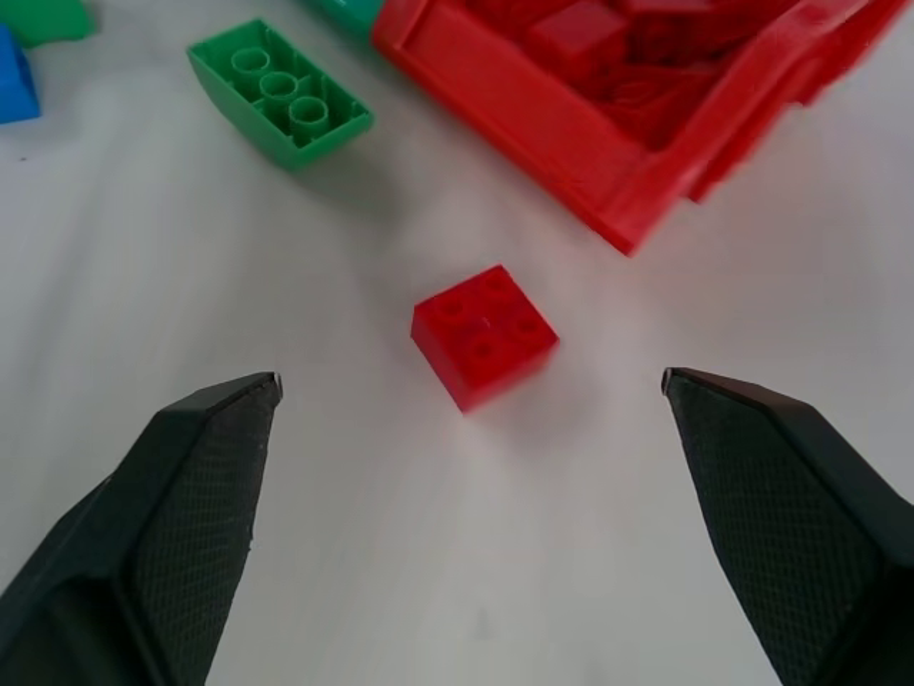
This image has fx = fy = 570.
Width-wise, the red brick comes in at 3.6 centimeters.
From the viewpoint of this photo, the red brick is 16.5 centimeters away.
